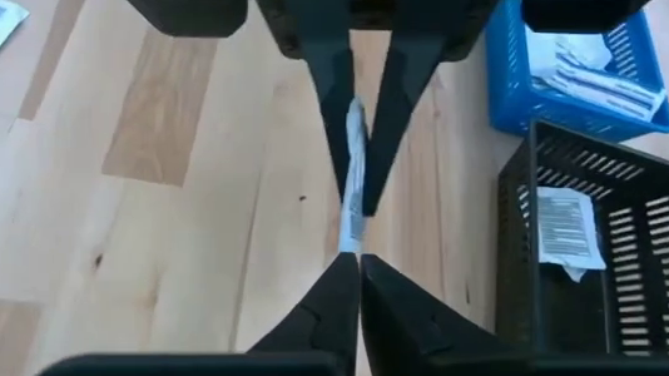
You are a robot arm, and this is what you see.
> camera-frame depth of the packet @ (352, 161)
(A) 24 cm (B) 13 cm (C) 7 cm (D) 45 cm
B
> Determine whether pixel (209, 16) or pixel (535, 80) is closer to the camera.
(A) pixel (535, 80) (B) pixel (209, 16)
B
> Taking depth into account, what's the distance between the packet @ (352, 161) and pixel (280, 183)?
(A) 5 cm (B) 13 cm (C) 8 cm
B
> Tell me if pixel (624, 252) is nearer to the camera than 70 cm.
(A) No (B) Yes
B
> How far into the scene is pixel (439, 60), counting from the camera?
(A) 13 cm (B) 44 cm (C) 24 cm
A
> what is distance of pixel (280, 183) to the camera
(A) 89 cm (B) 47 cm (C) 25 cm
C
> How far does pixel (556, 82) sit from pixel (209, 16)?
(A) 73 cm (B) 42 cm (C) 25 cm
C
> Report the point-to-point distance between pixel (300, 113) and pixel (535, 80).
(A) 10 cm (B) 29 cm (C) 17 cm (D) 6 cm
C
